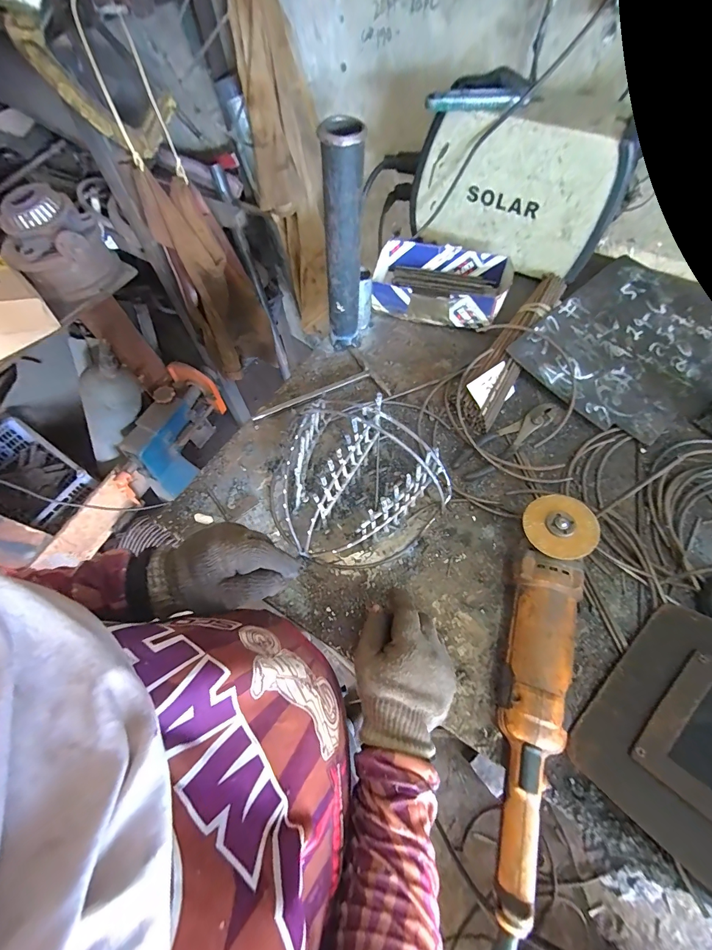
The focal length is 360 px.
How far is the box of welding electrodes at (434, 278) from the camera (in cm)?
67.7
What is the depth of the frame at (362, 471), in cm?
47.6
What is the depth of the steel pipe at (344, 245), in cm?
52.7
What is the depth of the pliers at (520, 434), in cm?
55.3
